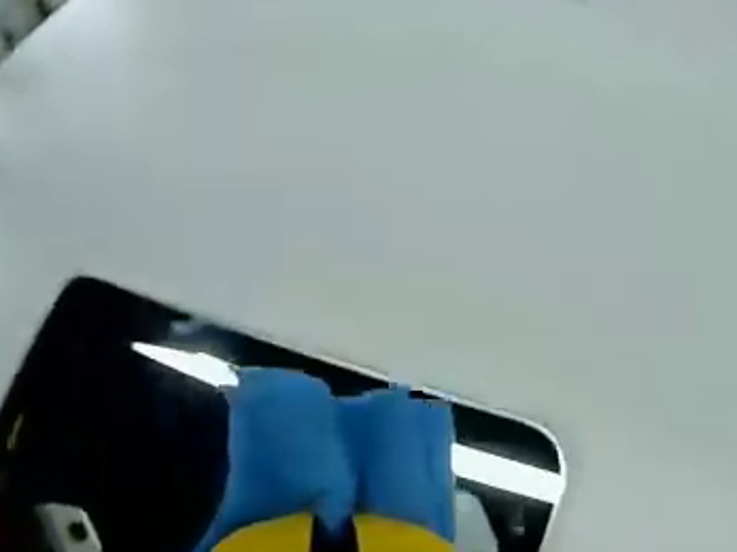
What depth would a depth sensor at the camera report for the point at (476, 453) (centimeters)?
That's 12.6 cm.
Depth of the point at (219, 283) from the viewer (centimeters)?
17.6 cm.
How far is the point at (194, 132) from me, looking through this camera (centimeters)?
Maybe 23.3 cm.
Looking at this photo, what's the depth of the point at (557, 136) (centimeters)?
19.6 cm from the camera.
